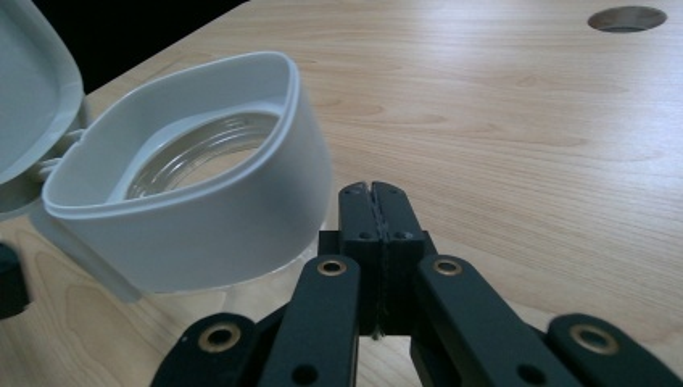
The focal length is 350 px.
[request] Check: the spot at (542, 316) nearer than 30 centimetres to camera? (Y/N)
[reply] Y
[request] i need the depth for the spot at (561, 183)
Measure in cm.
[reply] 18.2
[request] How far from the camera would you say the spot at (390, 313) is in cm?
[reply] 8.0
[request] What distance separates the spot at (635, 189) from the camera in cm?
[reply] 16.8
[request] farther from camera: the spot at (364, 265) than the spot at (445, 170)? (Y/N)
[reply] N
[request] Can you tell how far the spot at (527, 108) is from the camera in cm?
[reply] 23.0
